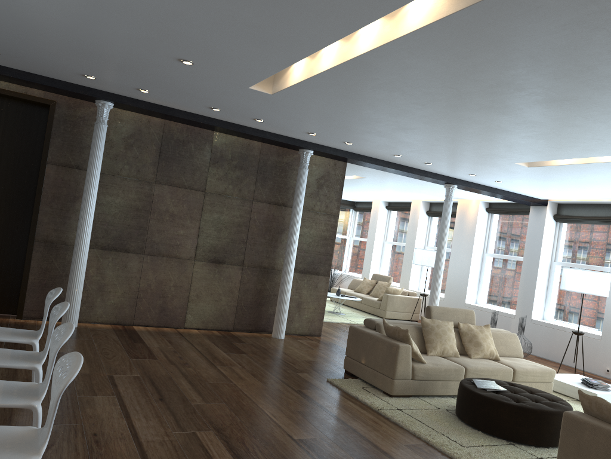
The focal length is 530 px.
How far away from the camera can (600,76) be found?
377 cm

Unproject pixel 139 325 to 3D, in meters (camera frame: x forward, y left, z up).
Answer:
(7.37, 2.31, -1.33)

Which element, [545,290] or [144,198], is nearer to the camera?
[144,198]

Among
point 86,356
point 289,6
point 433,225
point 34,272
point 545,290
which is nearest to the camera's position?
point 289,6

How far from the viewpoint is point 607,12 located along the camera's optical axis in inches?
113

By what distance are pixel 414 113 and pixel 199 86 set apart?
2304 mm

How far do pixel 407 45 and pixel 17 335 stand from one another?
147 inches

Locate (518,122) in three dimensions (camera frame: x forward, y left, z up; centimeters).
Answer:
(525, -212, 106)

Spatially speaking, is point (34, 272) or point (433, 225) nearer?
point (34, 272)

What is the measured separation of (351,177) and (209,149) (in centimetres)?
454

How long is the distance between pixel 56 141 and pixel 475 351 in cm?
593

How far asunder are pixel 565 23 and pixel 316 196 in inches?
223

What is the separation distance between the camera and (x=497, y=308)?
37.7ft

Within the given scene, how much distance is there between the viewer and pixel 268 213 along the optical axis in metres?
8.16

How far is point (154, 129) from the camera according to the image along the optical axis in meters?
7.33

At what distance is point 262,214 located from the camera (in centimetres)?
812

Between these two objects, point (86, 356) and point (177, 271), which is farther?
point (177, 271)

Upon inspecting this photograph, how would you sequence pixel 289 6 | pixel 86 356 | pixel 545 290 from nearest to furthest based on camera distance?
pixel 289 6
pixel 86 356
pixel 545 290

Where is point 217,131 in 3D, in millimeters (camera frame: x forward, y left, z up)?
(7630, 1269, 1415)

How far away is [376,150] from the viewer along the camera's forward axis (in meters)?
7.85

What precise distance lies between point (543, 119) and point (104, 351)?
16.7 feet

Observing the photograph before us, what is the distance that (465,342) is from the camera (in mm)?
6683

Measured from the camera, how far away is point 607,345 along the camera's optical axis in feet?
29.3
